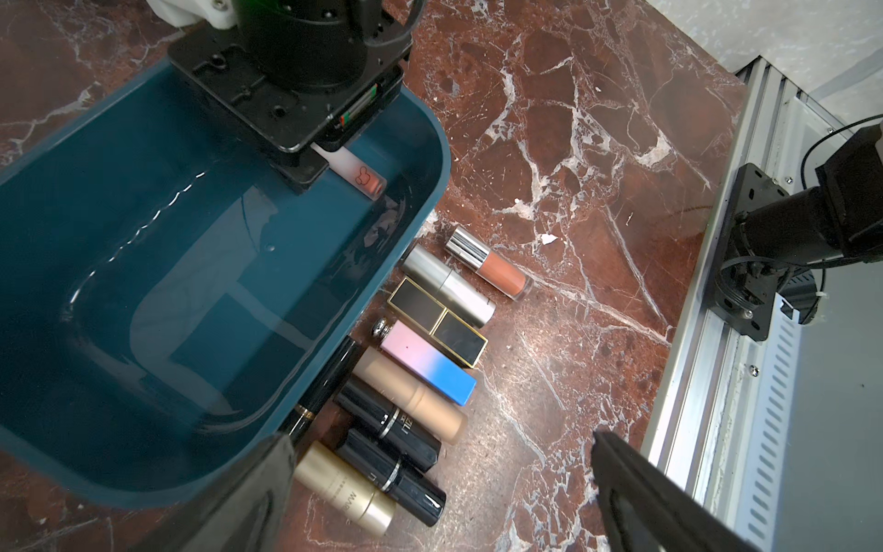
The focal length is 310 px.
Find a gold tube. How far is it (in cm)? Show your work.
Pixel: (348, 497)
Opposite edges: (302, 458), (391, 521)
Apparent size = sqrt((391 - 302)^2 + (521 - 458)^2) = 109 px
True size ≈ 6.4 cm
Depth = focal length * true size / apparent size = 310 * 6.4 / 109 = 18.2 cm
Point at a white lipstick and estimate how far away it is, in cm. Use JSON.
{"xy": [357, 173], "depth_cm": 24.1}
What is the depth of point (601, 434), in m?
0.091
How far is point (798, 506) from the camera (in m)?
0.274
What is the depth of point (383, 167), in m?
0.258
